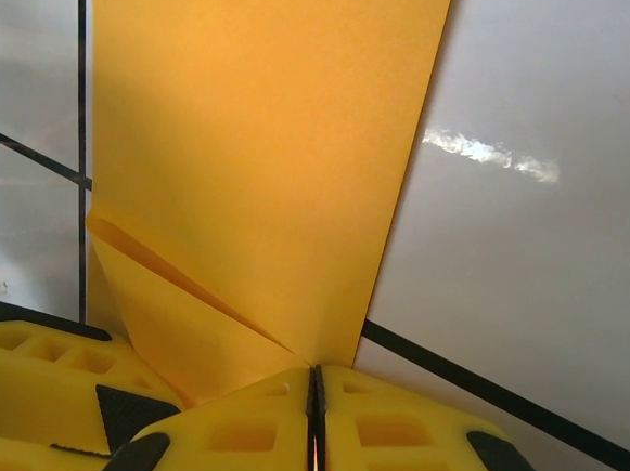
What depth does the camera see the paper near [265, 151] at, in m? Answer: 0.091 meters
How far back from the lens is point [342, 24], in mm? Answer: 75 millimeters
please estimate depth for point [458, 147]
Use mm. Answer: 69 millimeters
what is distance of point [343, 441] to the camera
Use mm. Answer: 61 millimeters
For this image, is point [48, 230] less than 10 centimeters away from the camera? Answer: no
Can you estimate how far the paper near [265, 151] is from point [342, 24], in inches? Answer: 1.2 inches
